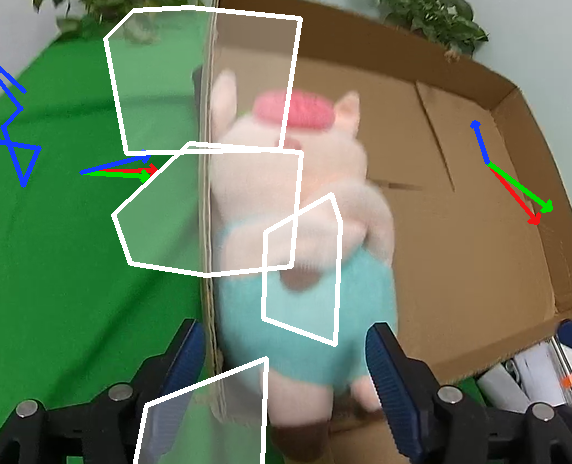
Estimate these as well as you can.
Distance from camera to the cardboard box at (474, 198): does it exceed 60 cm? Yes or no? no
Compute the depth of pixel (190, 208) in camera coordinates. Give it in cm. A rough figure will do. 30
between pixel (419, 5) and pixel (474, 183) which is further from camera pixel (419, 5)
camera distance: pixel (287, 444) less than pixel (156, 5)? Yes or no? yes
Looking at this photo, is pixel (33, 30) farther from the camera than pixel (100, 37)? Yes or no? yes
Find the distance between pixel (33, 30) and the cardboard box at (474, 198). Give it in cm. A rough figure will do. 125
